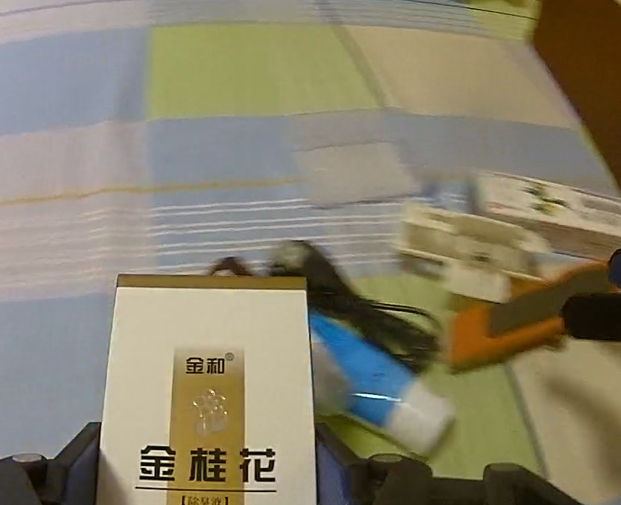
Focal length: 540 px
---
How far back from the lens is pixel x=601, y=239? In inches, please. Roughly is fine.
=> 12 inches
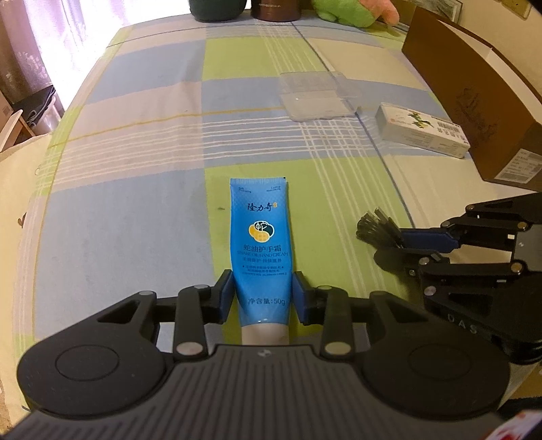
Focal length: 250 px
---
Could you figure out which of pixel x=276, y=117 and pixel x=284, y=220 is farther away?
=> Pixel x=276, y=117
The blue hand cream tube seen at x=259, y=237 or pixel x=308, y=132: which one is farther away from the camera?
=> Pixel x=308, y=132
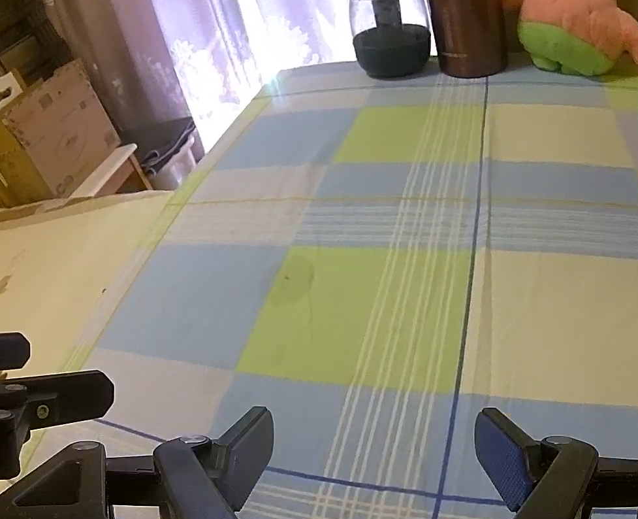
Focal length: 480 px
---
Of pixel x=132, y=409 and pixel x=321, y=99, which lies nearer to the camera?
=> Pixel x=132, y=409
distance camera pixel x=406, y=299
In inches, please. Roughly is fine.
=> 16 inches
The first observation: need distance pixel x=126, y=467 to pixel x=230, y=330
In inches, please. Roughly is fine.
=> 2 inches
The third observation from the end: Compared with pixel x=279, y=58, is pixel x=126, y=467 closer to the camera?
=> Yes
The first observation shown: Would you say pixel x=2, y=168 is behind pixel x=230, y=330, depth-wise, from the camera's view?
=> Yes
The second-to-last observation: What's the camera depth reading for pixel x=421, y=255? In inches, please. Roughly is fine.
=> 5 inches
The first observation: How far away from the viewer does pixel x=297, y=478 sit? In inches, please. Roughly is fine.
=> 5 inches
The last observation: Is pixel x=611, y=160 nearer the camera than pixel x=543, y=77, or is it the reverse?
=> Pixel x=611, y=160
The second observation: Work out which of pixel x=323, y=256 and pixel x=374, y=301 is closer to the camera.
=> Pixel x=374, y=301
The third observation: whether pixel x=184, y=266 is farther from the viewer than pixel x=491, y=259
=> Yes
